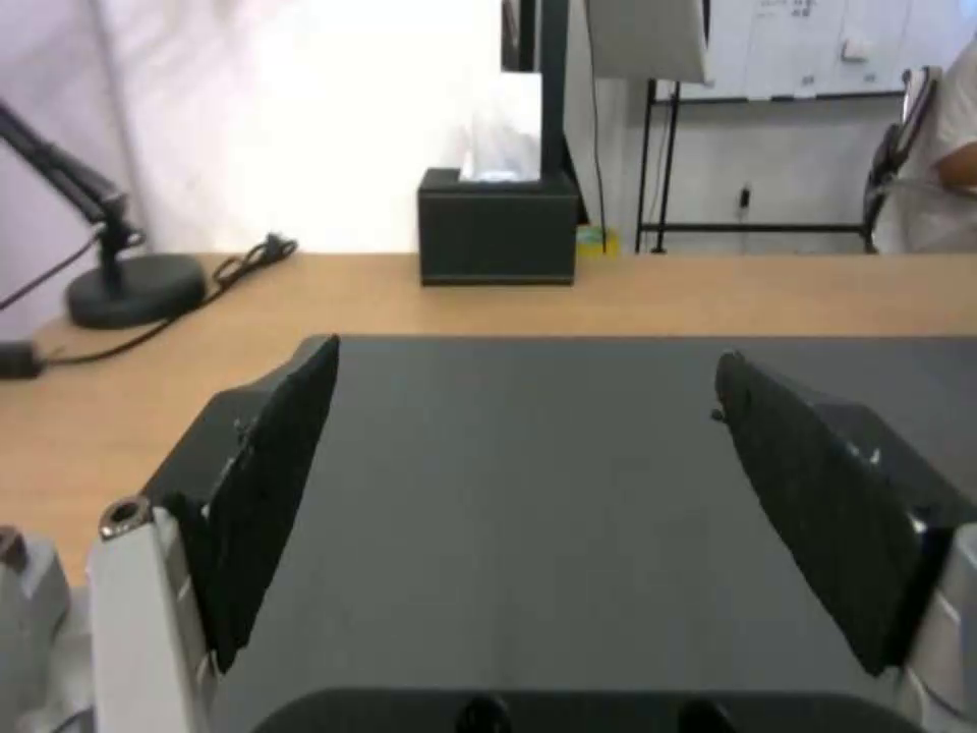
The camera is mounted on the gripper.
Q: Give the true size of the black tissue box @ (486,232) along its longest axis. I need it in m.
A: 0.192 m
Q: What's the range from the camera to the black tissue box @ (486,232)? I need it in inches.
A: 24.3 in
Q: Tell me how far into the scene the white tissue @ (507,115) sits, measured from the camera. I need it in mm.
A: 624 mm
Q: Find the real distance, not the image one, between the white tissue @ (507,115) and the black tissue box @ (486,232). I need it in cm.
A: 11.5 cm
